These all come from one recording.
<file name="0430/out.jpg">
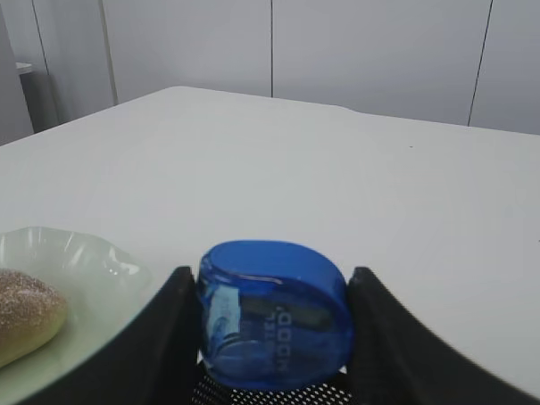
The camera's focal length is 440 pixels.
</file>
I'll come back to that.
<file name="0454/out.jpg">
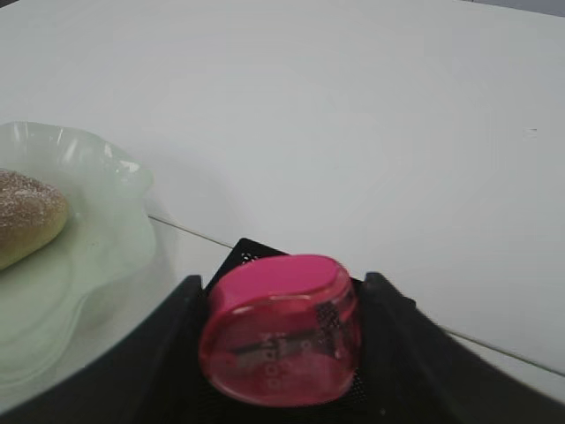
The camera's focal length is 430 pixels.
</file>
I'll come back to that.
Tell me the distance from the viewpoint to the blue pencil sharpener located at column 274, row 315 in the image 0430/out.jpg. 104 millimeters
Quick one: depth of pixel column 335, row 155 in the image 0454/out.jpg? 397 millimeters
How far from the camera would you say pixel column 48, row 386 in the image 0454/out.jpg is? 245 millimeters
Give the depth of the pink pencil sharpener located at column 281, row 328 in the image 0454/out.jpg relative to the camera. 103 millimeters
